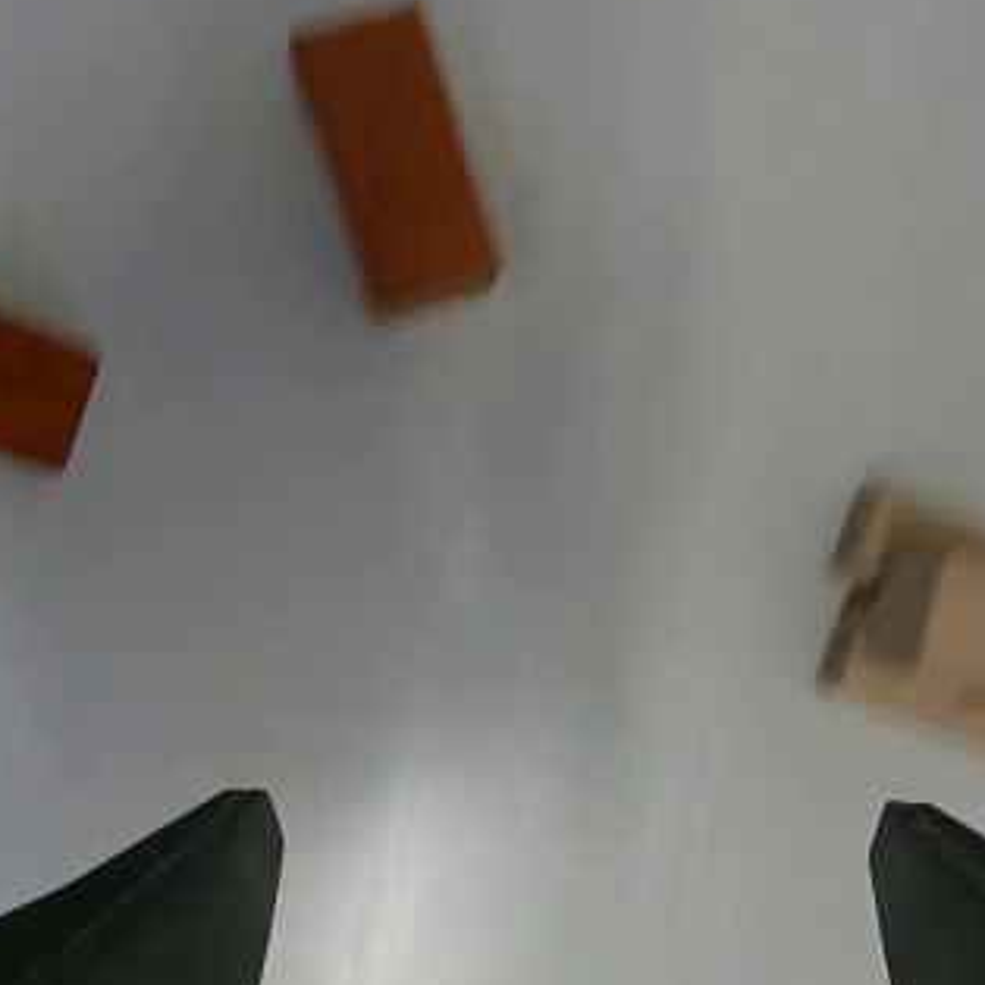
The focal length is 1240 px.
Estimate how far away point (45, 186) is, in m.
0.28
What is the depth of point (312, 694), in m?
0.30
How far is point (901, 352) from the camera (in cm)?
31.8
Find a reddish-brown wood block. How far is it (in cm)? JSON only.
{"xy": [371, 86], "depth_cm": 26.0}
